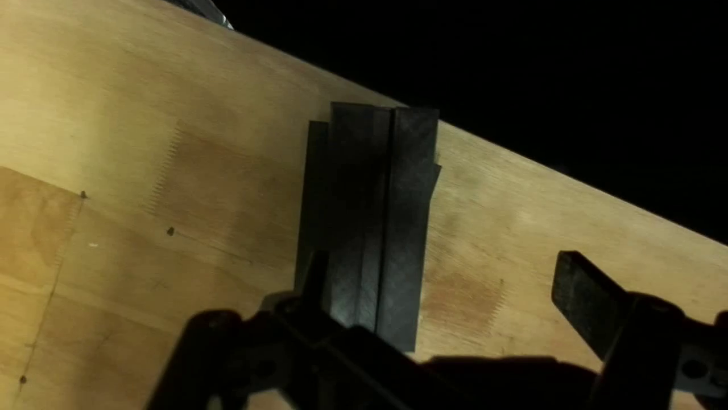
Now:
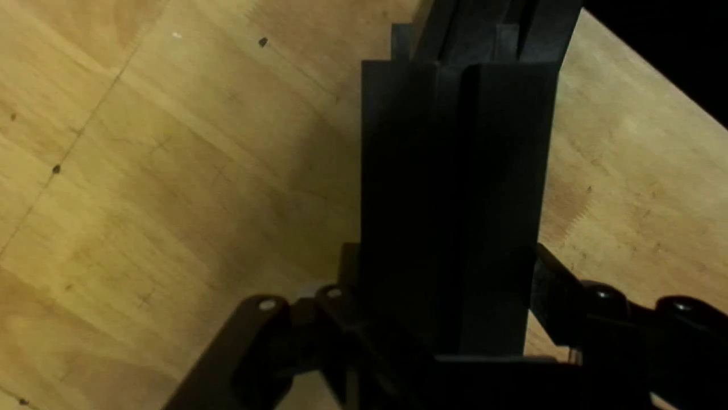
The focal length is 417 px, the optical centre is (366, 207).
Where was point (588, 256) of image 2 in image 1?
[515, 338]
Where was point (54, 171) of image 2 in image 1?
[21, 381]
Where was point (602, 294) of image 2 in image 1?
on the gripper
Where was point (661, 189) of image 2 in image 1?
hidden
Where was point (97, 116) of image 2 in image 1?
[45, 329]
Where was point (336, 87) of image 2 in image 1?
[247, 252]
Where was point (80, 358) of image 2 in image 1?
out of view
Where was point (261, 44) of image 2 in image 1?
[170, 233]
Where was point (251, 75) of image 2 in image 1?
[168, 261]
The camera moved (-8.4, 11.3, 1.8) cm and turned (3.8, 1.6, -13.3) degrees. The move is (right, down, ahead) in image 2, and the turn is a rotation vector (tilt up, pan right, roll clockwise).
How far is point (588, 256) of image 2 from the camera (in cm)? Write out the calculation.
In image 1: (515, 338)
Lens distortion: small
With the camera's turn undone = (515, 338) rotated by (-3.8, -1.6, 13.3) degrees = (468, 398)
Disparity in y = 398 − 256 = 142 px
Pixels from centre = 398 − 207 = 191 px
Depth = (focal length × move down − pixels from centre × move ahead) ÷ disparity = (417 × 11.3 − 191 × 1.8) ÷ 142 = (4712.1 − 343.8) ÷ 142 = 4368.3 ÷ 142 = 30.8 cm
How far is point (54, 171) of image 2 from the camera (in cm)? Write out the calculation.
In image 1: (21, 381)
Lens distortion: small
With the camera's turn undone = (21, 381) rotated by (-3.8, -1.6, 13.3) degrees = (-44, 328)
Disparity in y = 328 − 171 = 157 px
Pixels from centre = 328 − 207 = 121 px
Depth = (focal length × move down − pixels from centre × move ahead) ÷ disparity = (417 × 11.3 − 121 × 1.8) ÷ 157 = (4712.1 − 217.8) ÷ 157 = 4494.3 ÷ 157 = 28.6 cm
